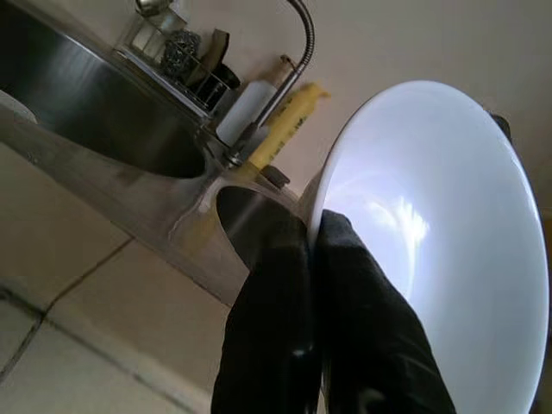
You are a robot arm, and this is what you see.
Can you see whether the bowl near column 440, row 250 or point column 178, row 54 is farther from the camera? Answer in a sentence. Of the bowl near column 440, row 250 and point column 178, row 54, the one sitting further away is point column 178, row 54.
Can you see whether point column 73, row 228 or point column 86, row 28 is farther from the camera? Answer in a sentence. Of point column 73, row 228 and point column 86, row 28, the one sitting further away is point column 86, row 28.
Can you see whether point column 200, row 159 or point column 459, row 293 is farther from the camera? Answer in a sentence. Of point column 200, row 159 and point column 459, row 293, the one sitting further away is point column 200, row 159.
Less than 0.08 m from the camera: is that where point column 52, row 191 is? No
